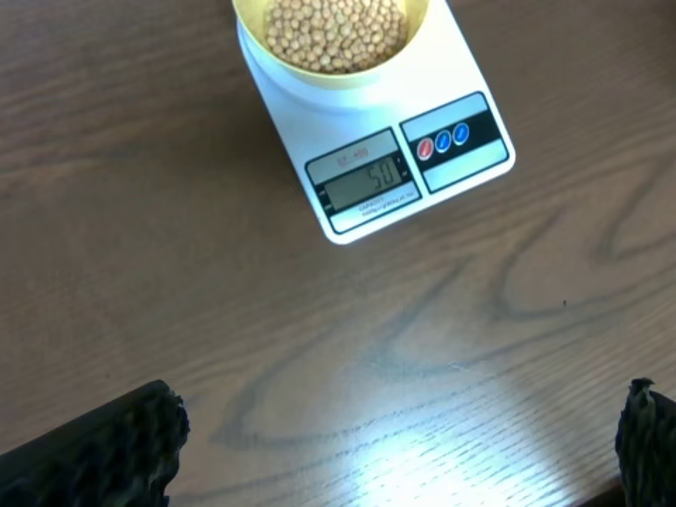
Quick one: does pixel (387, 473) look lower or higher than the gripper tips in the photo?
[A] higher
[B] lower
B
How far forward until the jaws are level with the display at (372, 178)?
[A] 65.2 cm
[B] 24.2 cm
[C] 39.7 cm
B
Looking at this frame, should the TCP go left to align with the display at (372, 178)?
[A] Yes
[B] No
A
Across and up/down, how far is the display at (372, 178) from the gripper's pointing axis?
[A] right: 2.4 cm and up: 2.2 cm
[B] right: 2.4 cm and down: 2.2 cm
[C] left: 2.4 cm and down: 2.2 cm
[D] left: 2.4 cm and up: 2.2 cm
C
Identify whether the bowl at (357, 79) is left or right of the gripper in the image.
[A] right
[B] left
B
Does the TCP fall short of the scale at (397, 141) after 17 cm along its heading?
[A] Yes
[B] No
A
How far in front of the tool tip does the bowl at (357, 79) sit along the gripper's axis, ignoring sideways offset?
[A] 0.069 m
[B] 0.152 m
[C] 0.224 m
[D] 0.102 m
C
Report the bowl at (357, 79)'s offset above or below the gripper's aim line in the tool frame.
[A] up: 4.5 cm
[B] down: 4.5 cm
A
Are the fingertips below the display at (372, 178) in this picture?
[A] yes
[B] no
A
